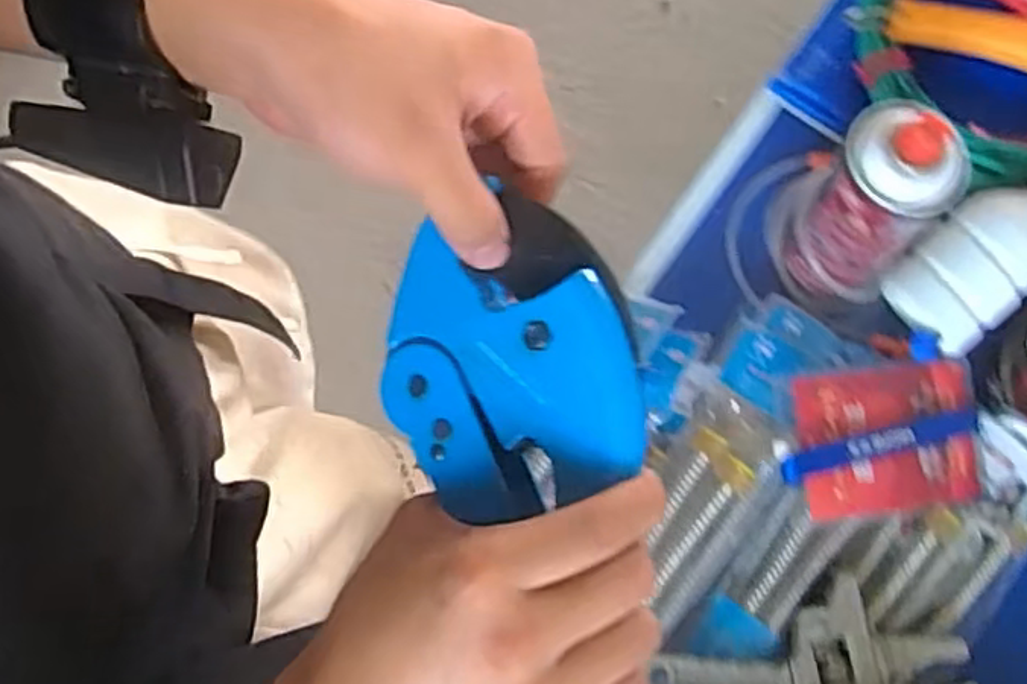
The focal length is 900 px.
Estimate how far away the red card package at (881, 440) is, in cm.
55.8
